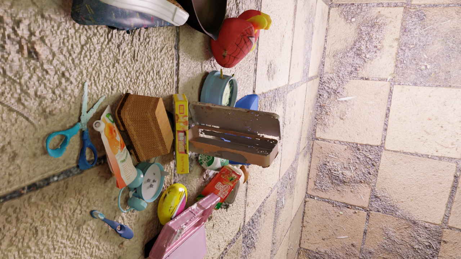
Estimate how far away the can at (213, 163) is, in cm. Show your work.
Edges: (198, 157), (228, 163)
Physical size ≈ 8.2 cm
Apparent size = √((228 - 198)² + (163 - 157)²) = 31 px
Focal length ≈ 330 px
Depth = focal length × physical size / apparent size = 330 × 8.2 / 31 = 87.3 cm
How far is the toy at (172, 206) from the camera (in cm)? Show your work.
Edges: (157, 216), (186, 188)
Physical size ≈ 8.8 cm
Apparent size = √((186 - 157)² + (216 - 188)²) = 40 px
Depth = focal length × physical size / apparent size = 330 × 8.8 / 40 = 72.6 cm
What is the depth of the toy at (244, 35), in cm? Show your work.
Edges: (260, 11), (219, 64)
Physical size ≈ 16.9 cm
Apparent size = √((260 - 219)² + (64 - 11)²) = 67 px
Depth = focal length × physical size / apparent size = 330 × 16.9 / 67 = 83.2 cm
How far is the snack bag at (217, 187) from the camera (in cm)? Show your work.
Edges: (241, 171), (214, 208)
Physical size ≈ 12.1 cm
Apparent size = √((241 - 214)² + (208 - 171)²) = 46 px
Depth = focal length × physical size / apparent size = 330 × 12.1 / 46 = 86.8 cm
